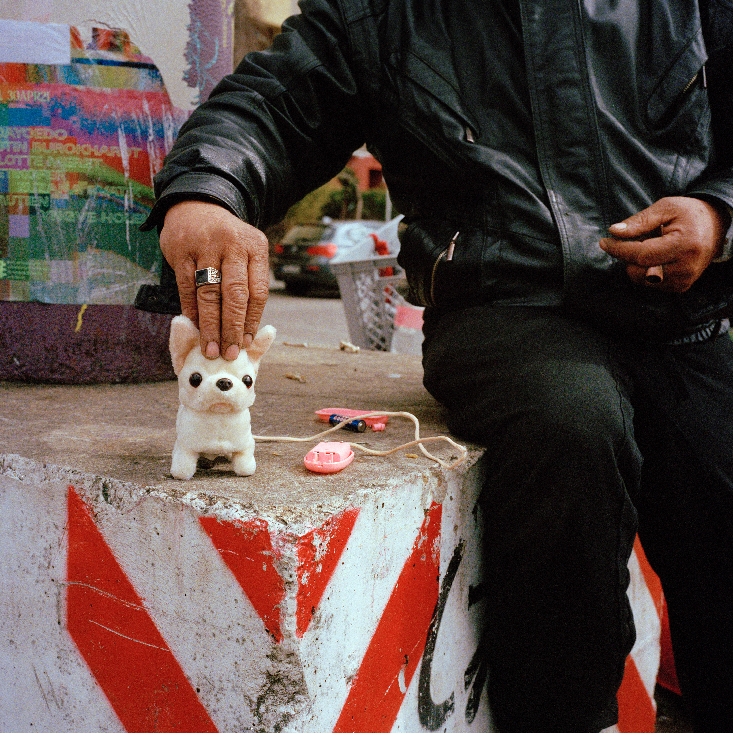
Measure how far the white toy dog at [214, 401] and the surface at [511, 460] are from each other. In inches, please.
Around 13.7 inches
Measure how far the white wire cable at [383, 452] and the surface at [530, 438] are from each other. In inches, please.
Around 7.0 inches
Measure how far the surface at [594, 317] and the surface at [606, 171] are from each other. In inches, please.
Around 7.2 inches
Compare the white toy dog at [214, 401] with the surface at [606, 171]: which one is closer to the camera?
The white toy dog at [214, 401]
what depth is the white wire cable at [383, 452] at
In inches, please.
Around 46.8 inches
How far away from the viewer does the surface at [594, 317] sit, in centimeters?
Around 124.8 centimeters
